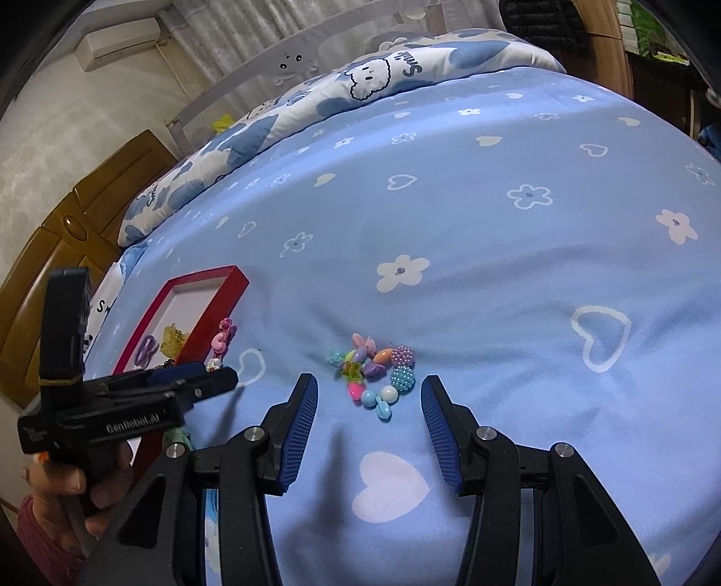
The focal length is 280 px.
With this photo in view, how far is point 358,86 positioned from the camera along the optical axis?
25.97 inches

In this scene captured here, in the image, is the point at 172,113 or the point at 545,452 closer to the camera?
the point at 545,452

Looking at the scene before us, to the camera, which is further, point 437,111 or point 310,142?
point 310,142

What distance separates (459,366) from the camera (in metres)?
0.14

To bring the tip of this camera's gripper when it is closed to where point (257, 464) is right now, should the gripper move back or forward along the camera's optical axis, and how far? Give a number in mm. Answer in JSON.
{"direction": "back", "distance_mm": 64}

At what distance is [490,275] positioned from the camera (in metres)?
0.17

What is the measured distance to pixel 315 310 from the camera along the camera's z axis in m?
0.22

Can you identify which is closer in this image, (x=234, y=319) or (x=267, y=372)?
(x=267, y=372)

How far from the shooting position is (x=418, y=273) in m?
0.20

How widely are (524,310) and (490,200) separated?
12.2cm

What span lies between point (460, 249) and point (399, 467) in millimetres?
153

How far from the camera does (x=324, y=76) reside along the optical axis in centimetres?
81.1

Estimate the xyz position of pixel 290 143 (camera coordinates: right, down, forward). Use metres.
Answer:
(-0.223, -0.492, 0.695)

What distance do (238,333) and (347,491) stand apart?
0.18 m

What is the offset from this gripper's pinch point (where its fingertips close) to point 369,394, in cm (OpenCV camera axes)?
(0.1, 1.0, 1.9)

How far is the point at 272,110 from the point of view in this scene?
774mm

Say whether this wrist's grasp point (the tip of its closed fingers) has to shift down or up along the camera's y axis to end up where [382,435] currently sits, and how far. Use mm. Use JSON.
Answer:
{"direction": "down", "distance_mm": 29}

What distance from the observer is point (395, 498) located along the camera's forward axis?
0.356 feet

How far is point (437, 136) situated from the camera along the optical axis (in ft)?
1.12

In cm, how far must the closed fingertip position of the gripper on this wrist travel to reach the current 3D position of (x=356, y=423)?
3.2

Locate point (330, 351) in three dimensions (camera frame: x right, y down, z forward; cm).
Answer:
(-2.4, 2.8, 18.7)

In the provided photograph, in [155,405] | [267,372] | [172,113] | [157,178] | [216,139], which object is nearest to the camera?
[155,405]

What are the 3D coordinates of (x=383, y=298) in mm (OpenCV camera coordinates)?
(13, -8, 197)

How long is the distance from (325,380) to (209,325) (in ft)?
0.51

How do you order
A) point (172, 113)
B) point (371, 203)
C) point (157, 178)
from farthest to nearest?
point (172, 113), point (157, 178), point (371, 203)

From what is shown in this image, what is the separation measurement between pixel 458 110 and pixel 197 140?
68.97 inches

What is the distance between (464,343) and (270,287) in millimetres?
197
